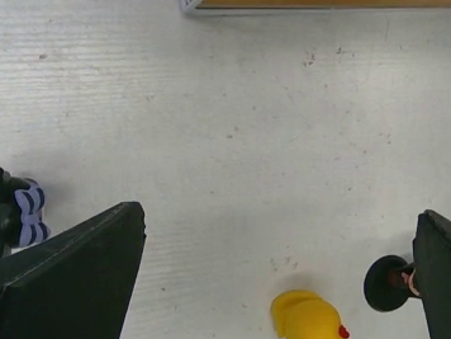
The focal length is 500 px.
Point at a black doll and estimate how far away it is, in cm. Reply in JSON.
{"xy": [385, 283], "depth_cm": 40.4}
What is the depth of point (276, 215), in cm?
36.4
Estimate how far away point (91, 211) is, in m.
0.313
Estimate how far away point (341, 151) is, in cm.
38.2
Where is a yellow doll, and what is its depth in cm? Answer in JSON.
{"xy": [309, 325], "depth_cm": 33.0}
